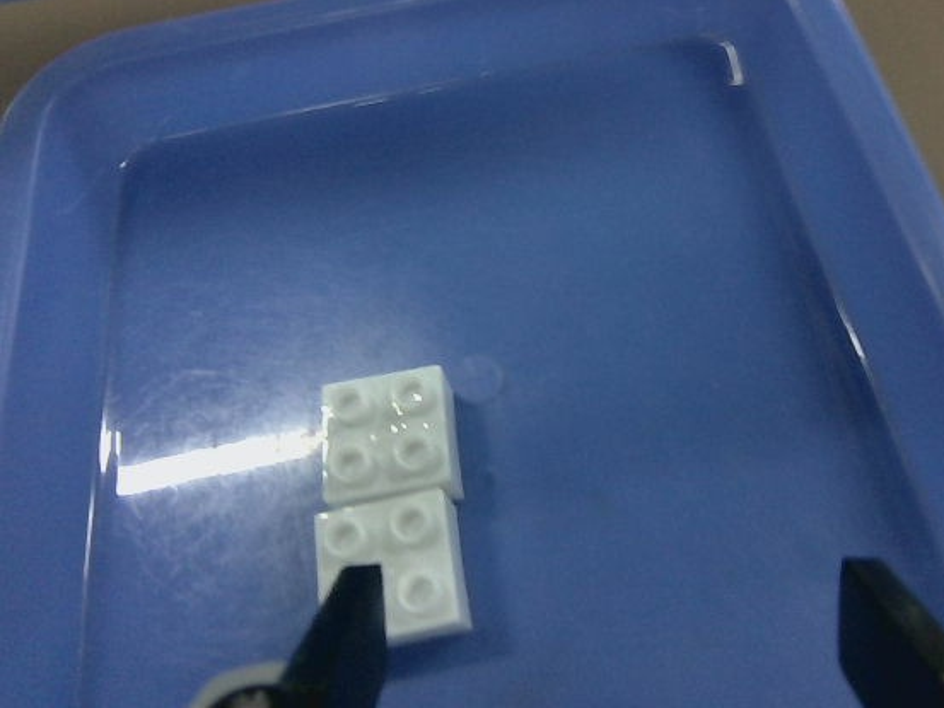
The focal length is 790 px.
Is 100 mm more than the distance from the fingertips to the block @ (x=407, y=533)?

Yes.

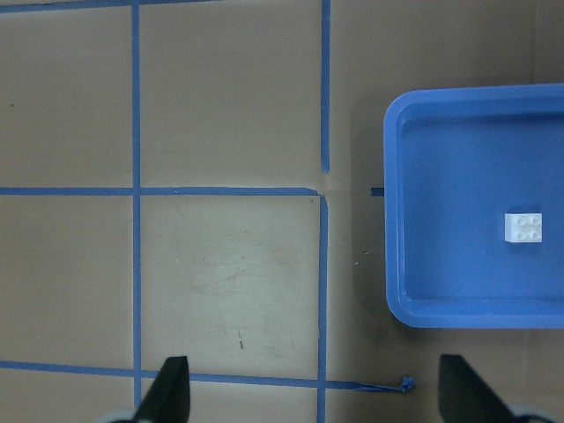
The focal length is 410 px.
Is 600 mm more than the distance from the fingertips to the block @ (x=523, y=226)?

Yes.

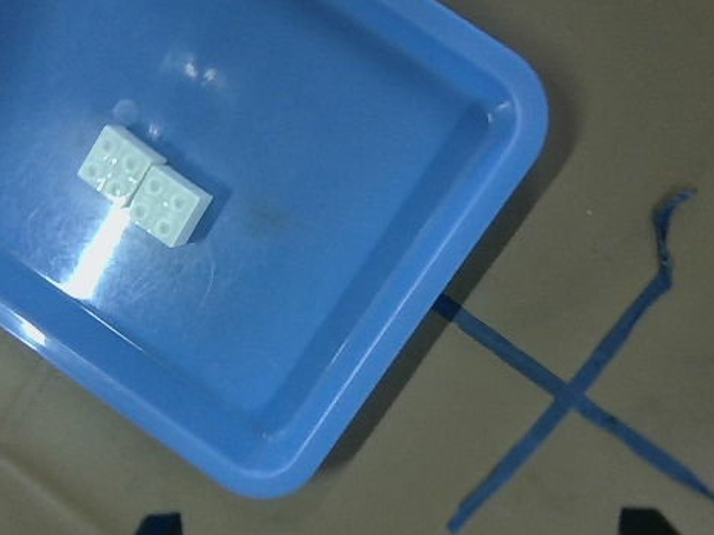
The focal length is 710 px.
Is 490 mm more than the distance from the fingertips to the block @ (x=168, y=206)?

Yes.

